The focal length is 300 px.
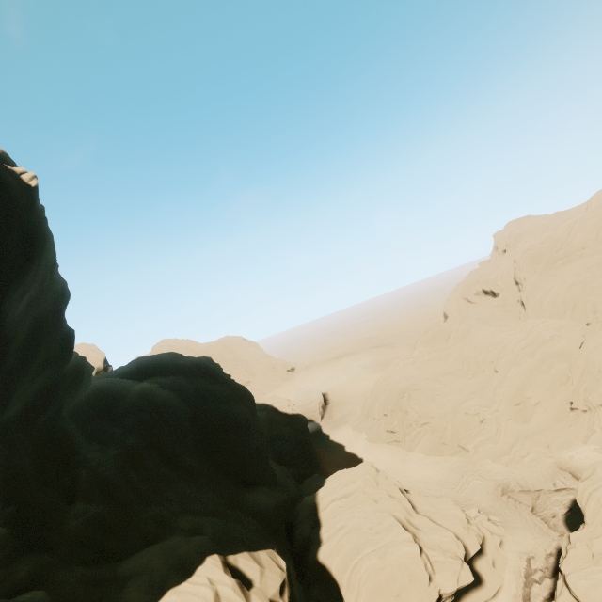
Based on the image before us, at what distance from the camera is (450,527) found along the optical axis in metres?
23.8

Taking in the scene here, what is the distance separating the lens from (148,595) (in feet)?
42.4

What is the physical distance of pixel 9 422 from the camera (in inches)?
682

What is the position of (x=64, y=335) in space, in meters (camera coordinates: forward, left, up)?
(20.20, 15.88, -2.30)

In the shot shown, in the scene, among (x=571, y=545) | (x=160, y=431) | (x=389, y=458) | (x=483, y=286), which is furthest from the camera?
(x=483, y=286)

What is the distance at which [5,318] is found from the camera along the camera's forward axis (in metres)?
14.2

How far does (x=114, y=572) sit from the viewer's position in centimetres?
1402

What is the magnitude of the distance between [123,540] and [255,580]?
728 centimetres

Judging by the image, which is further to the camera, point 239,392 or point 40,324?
point 239,392

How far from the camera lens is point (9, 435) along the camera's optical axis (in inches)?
661

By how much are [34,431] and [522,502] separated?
4421 centimetres

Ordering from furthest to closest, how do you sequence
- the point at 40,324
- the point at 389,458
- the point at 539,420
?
the point at 389,458
the point at 539,420
the point at 40,324

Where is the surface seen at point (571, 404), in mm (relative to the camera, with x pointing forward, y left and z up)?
(37719, -33888, -13025)

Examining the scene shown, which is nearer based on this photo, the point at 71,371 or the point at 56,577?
the point at 56,577

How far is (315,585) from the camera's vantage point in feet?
73.4

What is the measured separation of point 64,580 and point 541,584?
33.3 meters

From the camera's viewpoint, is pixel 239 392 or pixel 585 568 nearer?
pixel 585 568

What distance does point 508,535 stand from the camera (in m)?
27.8

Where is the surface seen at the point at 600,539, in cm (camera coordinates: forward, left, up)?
(1867, -1858, -1479)

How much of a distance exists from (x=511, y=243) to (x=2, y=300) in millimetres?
77753

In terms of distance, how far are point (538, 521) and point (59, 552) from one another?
38790mm

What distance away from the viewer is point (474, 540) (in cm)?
2323

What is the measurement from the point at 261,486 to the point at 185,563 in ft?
52.7
